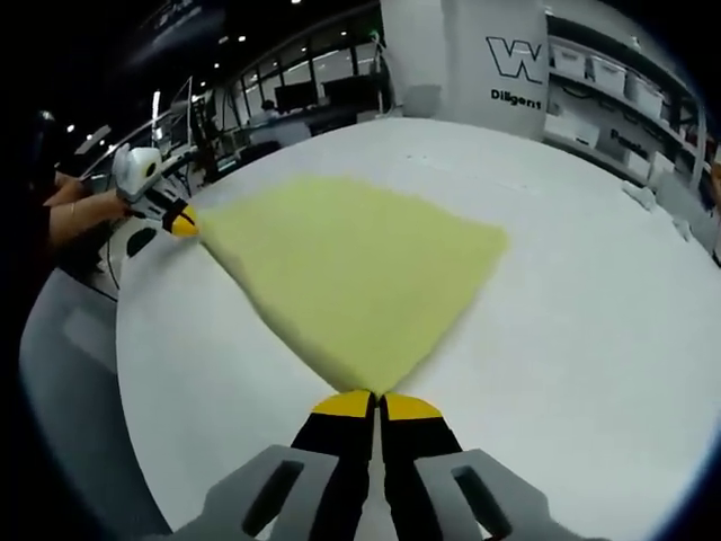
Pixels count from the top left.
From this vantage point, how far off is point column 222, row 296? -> Somewhere near 7.9 inches.
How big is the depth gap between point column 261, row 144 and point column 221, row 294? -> Point column 261, row 144 sits 74.3 inches further back.
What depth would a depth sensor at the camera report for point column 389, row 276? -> Point column 389, row 276 sits about 7.4 inches away.
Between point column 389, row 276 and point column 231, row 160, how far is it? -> About 173.3 inches apart.
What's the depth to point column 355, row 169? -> I'd estimate 15.5 inches.
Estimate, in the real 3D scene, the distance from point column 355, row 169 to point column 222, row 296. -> About 12.3 inches.
